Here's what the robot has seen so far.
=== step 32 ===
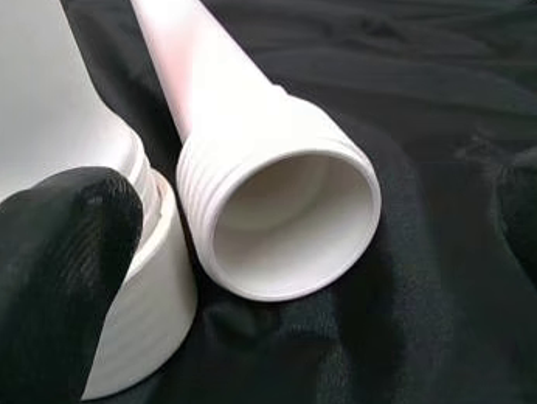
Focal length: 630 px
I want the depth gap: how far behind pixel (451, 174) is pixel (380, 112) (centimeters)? 4.0
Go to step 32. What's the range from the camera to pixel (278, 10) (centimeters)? 36.9
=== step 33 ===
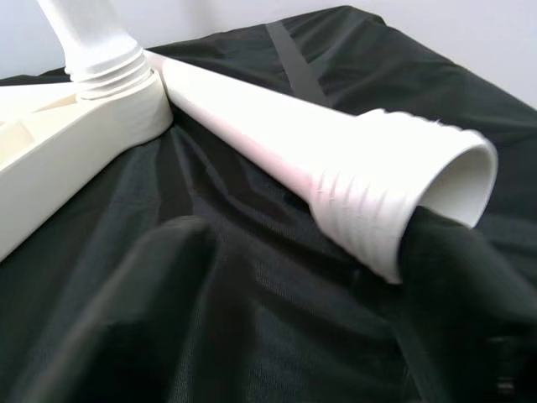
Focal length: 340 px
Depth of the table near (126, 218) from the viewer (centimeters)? 17.4
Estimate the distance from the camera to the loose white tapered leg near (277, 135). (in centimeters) 13.7
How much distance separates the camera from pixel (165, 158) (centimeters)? 21.6
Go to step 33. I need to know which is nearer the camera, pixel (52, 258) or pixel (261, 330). pixel (261, 330)
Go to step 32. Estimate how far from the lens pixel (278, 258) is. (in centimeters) 19.4
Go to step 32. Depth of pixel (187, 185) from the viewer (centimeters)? 18.1
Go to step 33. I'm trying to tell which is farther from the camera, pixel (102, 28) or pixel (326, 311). pixel (102, 28)
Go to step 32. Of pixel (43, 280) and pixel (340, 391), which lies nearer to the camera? pixel (43, 280)
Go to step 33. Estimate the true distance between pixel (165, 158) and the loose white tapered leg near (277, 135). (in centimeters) 10.5
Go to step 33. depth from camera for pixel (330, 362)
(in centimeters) 10.1
